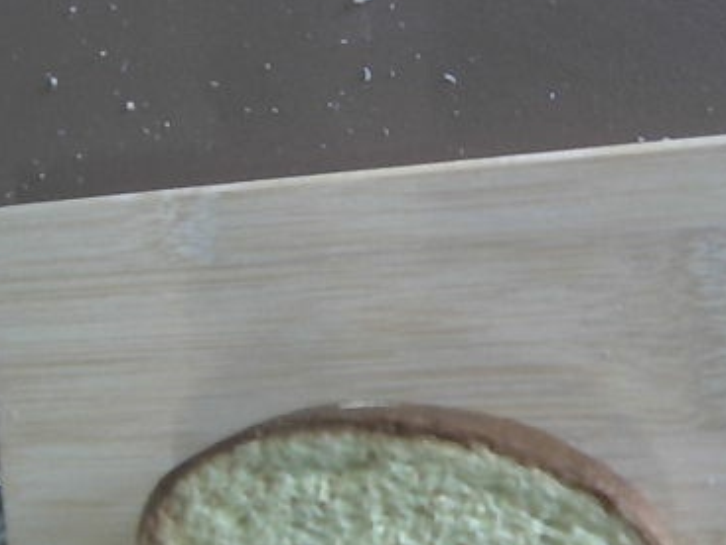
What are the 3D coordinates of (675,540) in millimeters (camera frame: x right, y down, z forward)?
(60, 51, 172)

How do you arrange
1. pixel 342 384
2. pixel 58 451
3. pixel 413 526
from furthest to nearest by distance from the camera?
pixel 58 451, pixel 342 384, pixel 413 526

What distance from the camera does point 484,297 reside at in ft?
0.592

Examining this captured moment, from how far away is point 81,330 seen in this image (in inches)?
8.28

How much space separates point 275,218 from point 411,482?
2.44 inches

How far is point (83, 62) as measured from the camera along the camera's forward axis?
0.736ft

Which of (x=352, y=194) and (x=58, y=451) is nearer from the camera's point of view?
(x=352, y=194)

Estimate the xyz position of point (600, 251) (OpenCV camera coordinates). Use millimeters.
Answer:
(46, -4, 173)

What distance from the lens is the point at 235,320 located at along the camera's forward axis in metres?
0.198

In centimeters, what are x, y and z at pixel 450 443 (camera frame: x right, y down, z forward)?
(1.6, 3.1, 16.5)

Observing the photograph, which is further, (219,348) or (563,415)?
(219,348)

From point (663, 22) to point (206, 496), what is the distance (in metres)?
0.131

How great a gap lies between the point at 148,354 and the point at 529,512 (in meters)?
0.091

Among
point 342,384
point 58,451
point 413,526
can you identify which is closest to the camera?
point 413,526

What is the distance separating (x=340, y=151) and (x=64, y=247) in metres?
0.064

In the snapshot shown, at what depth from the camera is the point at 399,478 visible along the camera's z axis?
0.169m

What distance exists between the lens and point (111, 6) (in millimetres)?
221

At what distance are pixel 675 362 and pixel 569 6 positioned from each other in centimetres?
7.7

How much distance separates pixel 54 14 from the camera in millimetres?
226

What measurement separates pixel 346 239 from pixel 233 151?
0.042 meters

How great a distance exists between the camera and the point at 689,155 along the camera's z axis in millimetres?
166

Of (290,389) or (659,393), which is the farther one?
(290,389)

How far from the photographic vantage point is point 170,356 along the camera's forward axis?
20.4 cm
